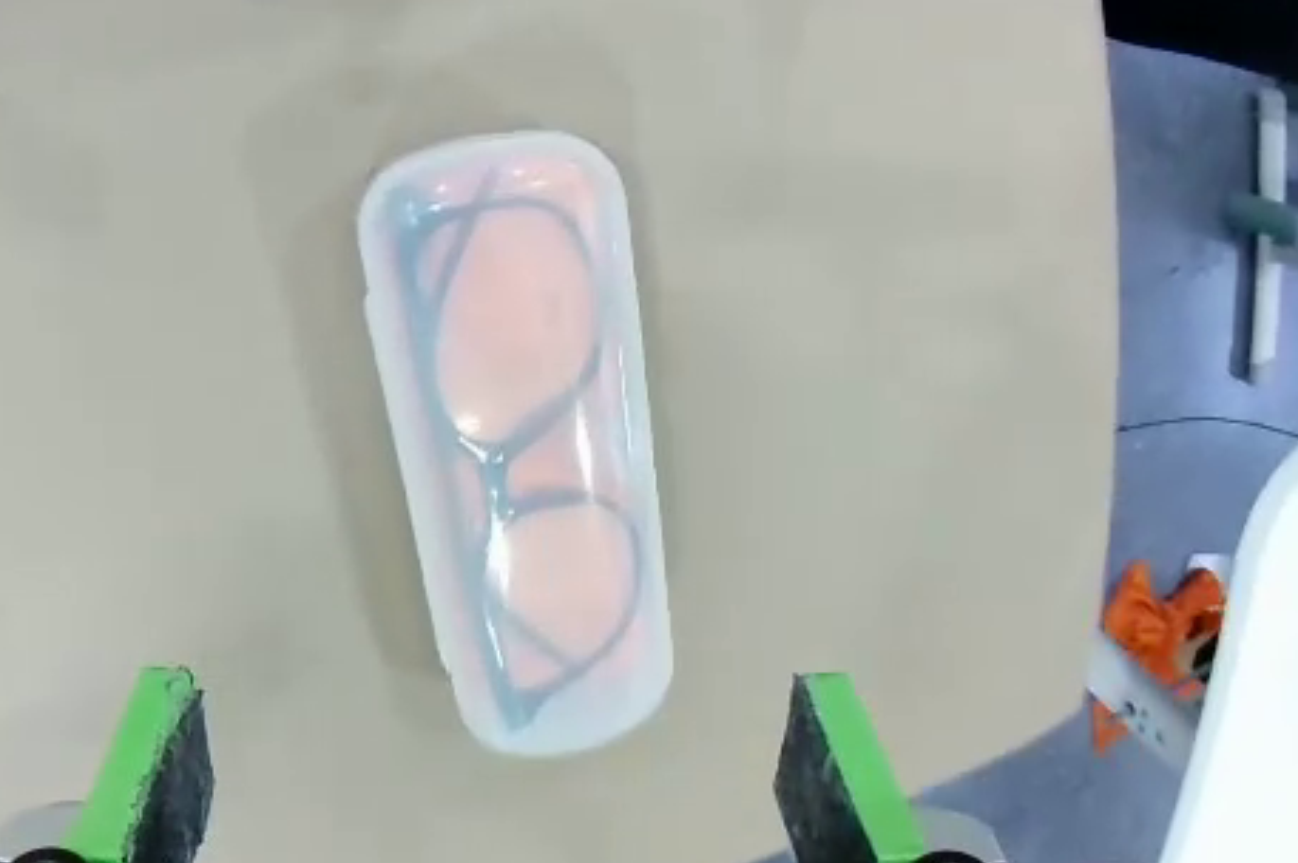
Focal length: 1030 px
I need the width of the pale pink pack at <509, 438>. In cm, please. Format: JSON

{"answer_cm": 6.8}

